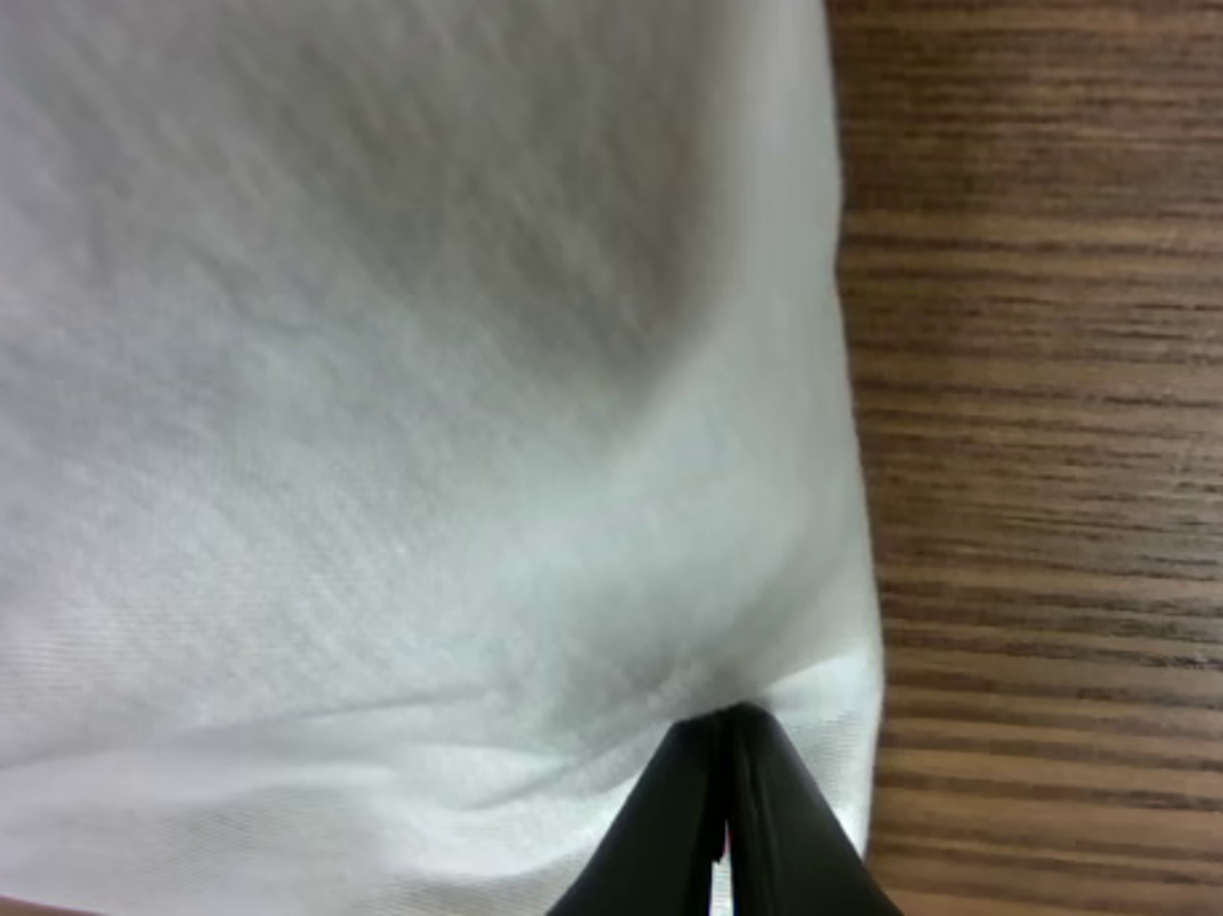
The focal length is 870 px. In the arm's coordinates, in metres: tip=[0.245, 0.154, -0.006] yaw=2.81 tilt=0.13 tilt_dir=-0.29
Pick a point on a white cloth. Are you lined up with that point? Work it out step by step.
White cloth: at (373, 496)
Going straight down, the gripper lands at: (728, 717)
Error right in the picture ≈ -0.038 m
Error up in the picture ≈ 0.027 m
Picture right, in the arm's axes = (cos(yaw), sin(yaw)) = (cos(2.81), sin(2.81)) = (-0.946, 0.326)
Picture up, in the arm's axes = (-sin(yaw), cos(yaw)) = (-0.326, -0.946)
Move = error right × picture right + error up × picture up = -0.038 × (-0.946, 0.326) + 0.027 × (-0.326, -0.946) = (0.027, -0.038) m
Goal = tip + move = (0.245, 0.154) + (0.027, -0.038) = (0.272, 0.116) m
Length of the move = √(0.027² + (-0.038)²) = 0.047 m
Lined up (within 0.02 m)? 0.047 ≥ 0.02, so no
